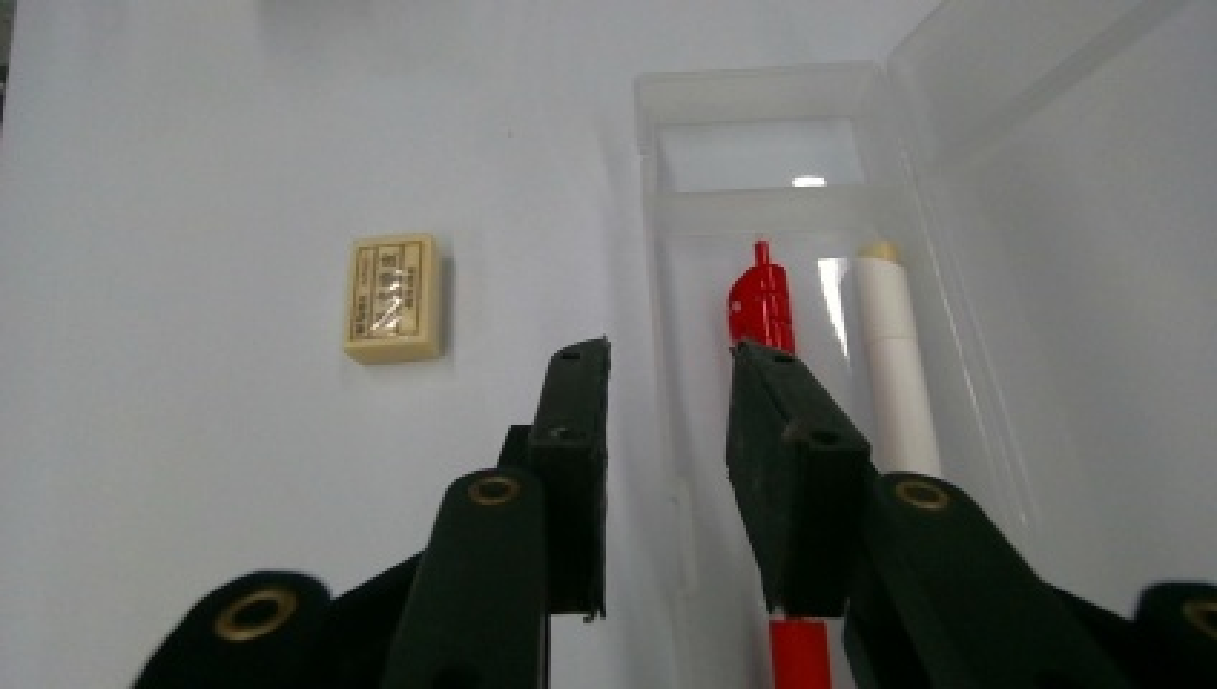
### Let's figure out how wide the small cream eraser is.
0.024 m

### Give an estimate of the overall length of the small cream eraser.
0.034 m

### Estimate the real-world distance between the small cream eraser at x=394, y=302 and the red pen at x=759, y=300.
0.094 m

